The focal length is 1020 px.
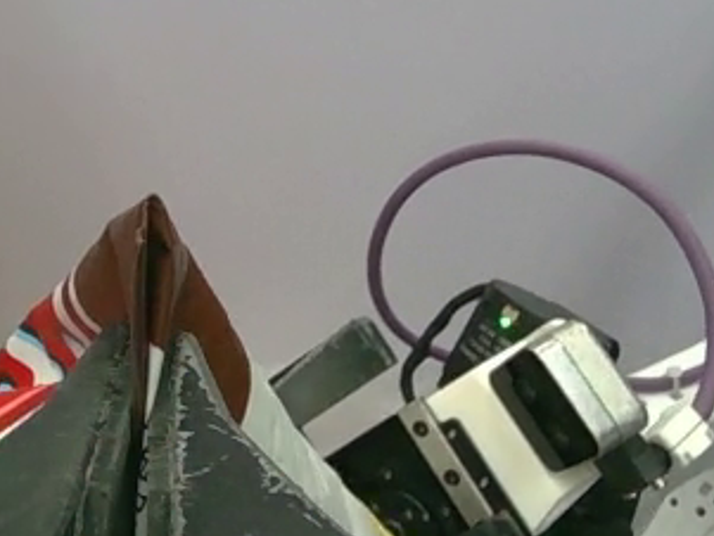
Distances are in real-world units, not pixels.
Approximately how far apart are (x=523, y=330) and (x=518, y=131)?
1.405ft

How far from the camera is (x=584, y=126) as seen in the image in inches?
32.84

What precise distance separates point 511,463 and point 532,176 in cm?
51.2

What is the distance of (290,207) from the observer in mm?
869

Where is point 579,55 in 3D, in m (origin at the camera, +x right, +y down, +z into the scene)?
(0.168, -0.164, 0.804)

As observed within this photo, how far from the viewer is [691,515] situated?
682 mm

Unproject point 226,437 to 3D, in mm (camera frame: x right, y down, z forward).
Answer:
(-13, 16, 100)

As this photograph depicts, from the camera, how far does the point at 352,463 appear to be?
398mm

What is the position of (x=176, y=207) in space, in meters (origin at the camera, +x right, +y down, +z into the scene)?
(-0.157, -0.052, 0.870)

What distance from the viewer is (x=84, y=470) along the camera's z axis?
8.9 cm

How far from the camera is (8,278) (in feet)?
2.978

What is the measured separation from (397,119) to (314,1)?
0.118 metres

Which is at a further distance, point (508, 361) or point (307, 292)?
point (307, 292)

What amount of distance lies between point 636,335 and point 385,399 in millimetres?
575

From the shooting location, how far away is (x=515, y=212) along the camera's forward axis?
0.872 m

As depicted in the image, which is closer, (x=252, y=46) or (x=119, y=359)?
(x=119, y=359)

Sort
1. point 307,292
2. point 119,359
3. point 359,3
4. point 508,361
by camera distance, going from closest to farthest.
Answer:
point 119,359 → point 508,361 → point 359,3 → point 307,292

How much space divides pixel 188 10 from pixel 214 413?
0.720 meters

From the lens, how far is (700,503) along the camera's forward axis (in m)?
0.680

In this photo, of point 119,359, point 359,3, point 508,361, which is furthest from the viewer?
point 359,3

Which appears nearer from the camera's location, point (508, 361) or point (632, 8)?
point (508, 361)

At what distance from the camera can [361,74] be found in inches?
31.91

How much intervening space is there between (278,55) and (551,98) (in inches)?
8.53
